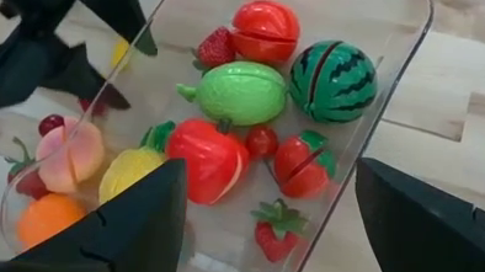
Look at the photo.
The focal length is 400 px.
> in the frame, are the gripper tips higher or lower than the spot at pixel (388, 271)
higher
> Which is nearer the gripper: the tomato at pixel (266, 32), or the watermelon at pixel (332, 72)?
the watermelon
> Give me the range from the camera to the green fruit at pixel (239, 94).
28.8 cm
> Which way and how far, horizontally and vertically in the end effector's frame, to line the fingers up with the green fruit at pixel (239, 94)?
1.5 cm to the left, then 3.8 cm down
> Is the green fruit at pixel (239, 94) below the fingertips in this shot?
no
